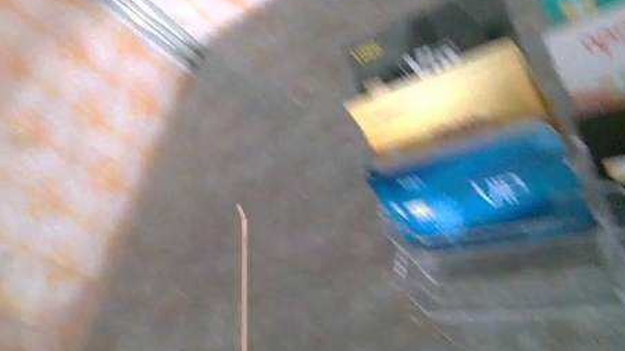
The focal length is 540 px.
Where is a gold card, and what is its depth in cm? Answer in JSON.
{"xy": [490, 90], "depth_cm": 23.6}
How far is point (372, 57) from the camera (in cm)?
28.4
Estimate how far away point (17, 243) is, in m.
0.697
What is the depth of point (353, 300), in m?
0.349
